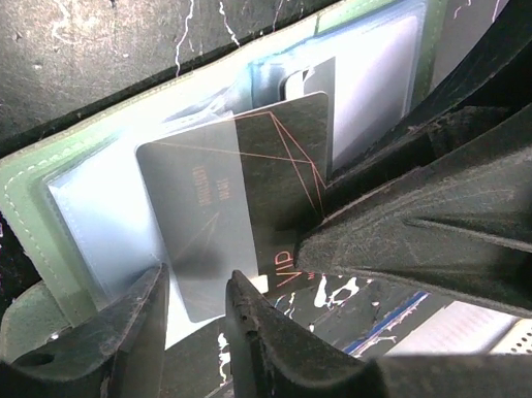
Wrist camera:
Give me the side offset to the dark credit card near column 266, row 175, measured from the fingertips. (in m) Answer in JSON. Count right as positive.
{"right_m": 0.02}
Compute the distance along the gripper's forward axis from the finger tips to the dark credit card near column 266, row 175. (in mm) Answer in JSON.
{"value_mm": 18}
